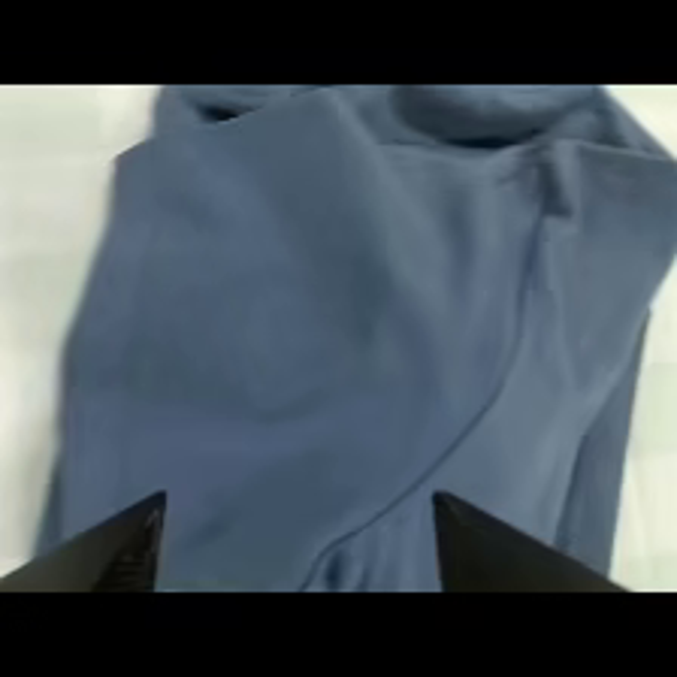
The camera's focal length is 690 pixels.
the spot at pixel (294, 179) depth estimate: 0.301 m.
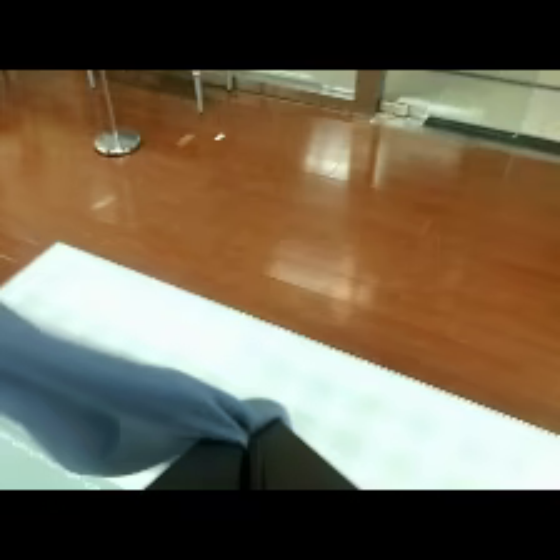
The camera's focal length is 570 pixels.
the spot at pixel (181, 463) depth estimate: 0.144 m.
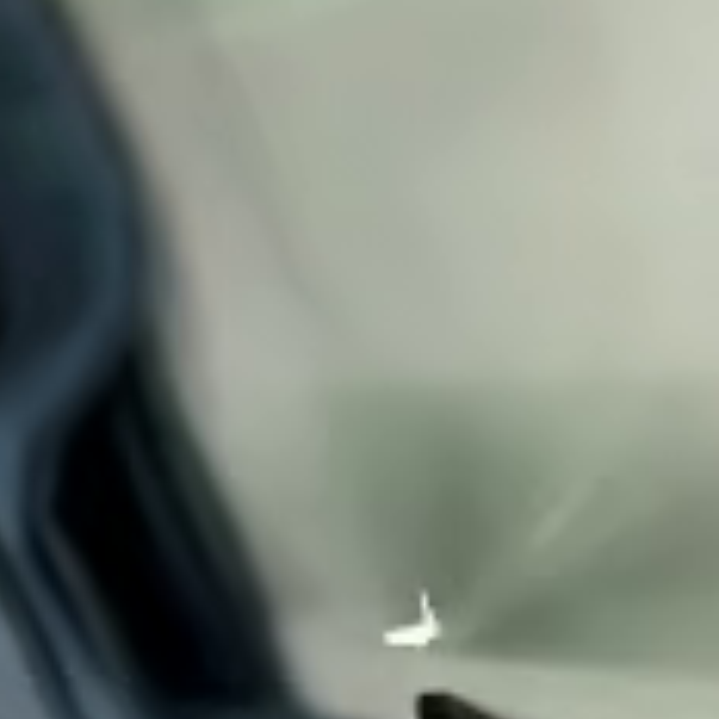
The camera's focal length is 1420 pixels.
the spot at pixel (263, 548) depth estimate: 0.194 m.
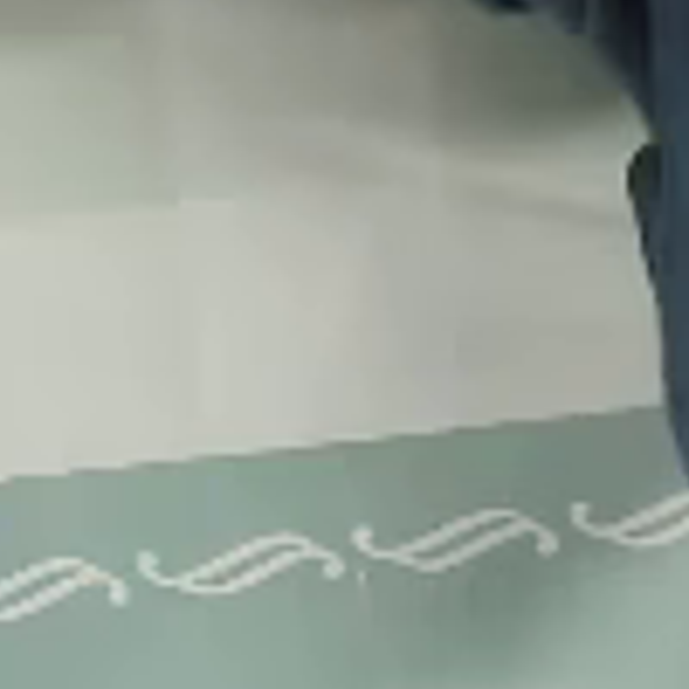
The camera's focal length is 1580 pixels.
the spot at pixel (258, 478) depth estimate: 0.268 m.
